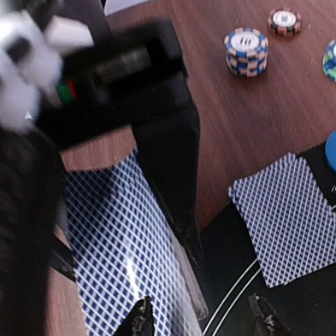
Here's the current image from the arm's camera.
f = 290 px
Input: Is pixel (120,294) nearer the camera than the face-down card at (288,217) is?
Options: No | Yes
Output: Yes
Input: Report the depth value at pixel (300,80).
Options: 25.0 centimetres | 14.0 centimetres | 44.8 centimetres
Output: 25.0 centimetres
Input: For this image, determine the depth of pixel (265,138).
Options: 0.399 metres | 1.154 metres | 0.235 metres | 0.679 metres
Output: 0.235 metres
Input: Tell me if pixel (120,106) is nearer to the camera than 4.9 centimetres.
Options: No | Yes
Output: No
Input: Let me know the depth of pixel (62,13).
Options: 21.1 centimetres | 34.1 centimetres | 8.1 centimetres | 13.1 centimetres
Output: 8.1 centimetres
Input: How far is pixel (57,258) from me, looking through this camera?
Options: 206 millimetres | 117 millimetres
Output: 117 millimetres
